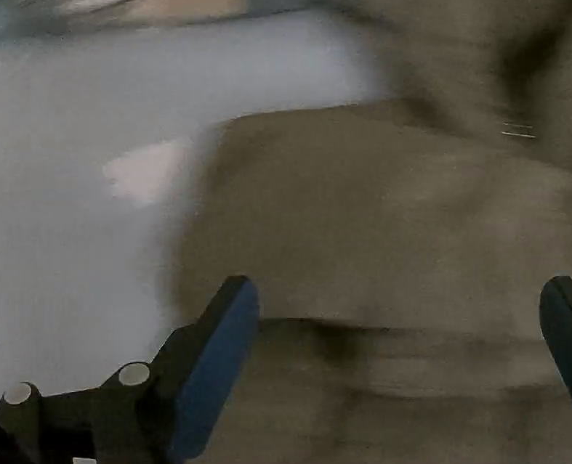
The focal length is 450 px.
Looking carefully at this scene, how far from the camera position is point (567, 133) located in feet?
1.135

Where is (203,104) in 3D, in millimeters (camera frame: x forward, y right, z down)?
(460, -91, -131)

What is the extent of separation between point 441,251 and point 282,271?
0.287 ft

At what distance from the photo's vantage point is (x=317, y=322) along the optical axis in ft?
0.832

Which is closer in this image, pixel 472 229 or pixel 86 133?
pixel 472 229

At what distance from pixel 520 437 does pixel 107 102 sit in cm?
50.0

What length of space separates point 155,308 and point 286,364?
0.391 feet

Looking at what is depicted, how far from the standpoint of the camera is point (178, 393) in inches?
3.14

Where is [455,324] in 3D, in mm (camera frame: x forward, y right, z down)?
(217, 85, 50)

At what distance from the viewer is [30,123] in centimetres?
46.4

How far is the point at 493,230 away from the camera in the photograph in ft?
0.754

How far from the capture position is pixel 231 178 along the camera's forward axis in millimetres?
307

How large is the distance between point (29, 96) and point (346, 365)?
51.6cm

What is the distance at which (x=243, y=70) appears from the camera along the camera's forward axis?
1.634 feet

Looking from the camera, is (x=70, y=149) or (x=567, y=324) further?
(x=70, y=149)

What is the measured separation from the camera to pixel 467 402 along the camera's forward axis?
218 mm

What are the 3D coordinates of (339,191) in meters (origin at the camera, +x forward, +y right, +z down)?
(0.270, 0.033, -0.025)

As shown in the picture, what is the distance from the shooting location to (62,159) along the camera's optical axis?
0.421 meters

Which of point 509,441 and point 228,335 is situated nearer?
point 228,335

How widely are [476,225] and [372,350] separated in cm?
9.0

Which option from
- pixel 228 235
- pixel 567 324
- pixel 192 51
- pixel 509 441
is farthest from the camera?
pixel 192 51

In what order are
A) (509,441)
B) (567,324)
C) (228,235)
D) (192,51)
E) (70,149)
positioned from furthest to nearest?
(192,51), (70,149), (228,235), (509,441), (567,324)

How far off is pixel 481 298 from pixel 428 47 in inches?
10.06
